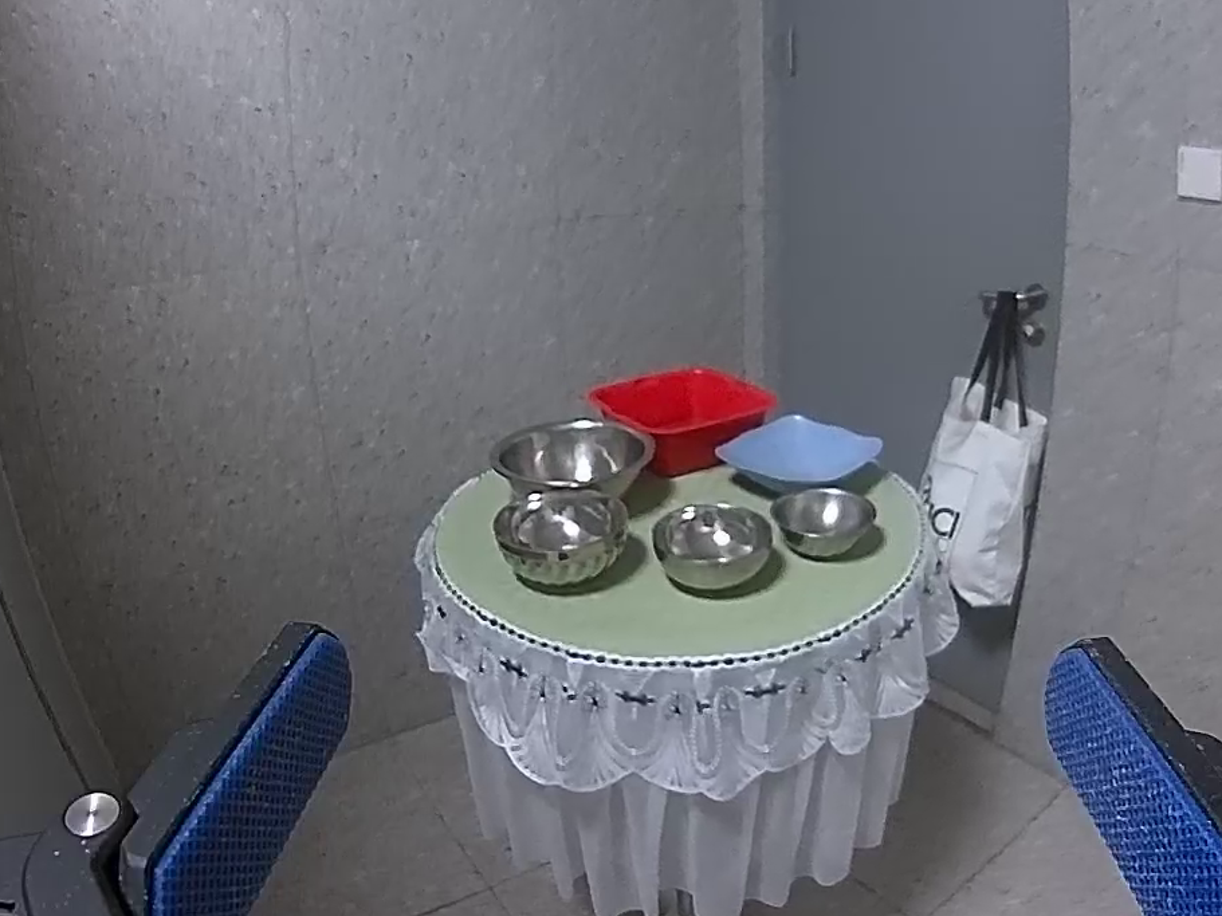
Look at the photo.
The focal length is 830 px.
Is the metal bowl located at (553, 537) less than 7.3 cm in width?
no
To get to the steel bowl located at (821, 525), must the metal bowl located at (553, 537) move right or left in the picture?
right
